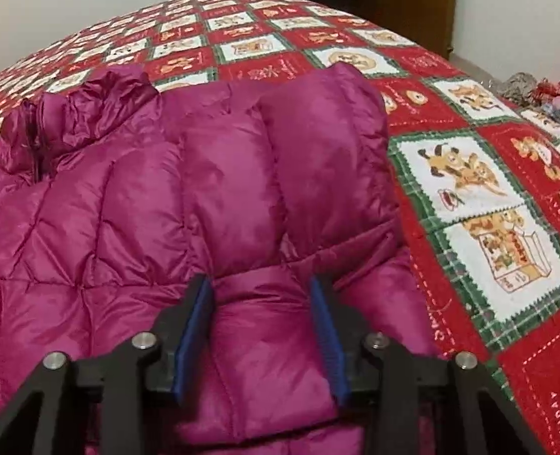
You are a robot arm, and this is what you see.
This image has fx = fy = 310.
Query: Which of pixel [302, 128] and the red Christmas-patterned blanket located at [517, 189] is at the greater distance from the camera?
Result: The red Christmas-patterned blanket located at [517, 189].
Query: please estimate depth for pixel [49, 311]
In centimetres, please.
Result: 10.7 centimetres.
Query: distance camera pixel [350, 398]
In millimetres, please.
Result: 66 millimetres.
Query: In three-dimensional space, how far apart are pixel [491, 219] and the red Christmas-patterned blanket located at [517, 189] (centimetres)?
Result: 4.4 centimetres.
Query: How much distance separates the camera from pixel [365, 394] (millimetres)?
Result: 65 millimetres.
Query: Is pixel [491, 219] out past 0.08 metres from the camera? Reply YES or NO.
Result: YES.
